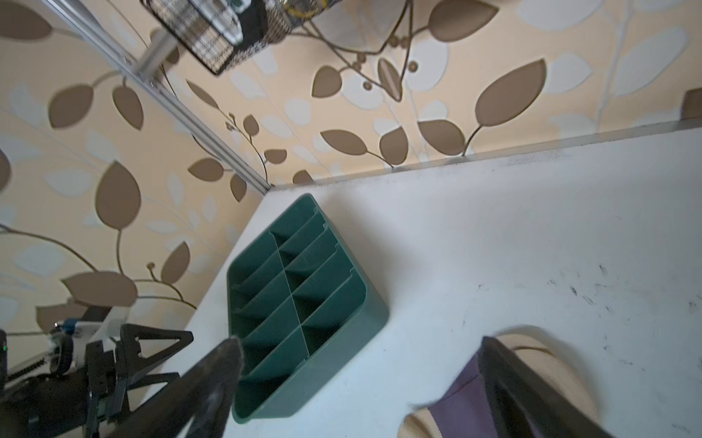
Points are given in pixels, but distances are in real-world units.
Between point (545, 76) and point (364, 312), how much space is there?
39.0 centimetres

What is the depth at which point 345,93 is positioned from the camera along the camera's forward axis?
18.69 inches

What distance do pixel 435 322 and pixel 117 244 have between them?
0.731 m

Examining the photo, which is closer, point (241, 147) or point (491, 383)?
point (491, 383)

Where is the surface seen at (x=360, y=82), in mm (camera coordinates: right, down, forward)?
(3, -222, 446)

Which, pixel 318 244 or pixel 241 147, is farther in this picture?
pixel 241 147

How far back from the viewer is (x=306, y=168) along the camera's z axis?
0.714 meters

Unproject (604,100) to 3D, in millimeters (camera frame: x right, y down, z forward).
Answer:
(340, -146, 339)

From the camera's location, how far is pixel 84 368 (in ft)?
0.911

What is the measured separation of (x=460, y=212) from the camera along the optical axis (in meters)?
0.405

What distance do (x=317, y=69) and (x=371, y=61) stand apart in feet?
0.356

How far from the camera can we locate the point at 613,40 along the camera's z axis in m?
0.291

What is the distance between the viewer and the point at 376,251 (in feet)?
1.485

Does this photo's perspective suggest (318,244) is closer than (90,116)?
Yes

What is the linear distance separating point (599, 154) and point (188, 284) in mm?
938

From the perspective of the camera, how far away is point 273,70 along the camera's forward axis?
19.22 inches

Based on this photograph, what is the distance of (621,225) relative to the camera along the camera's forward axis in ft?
0.934

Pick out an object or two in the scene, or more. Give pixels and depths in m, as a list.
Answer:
- green divided tray (342, 360): 0.349 m
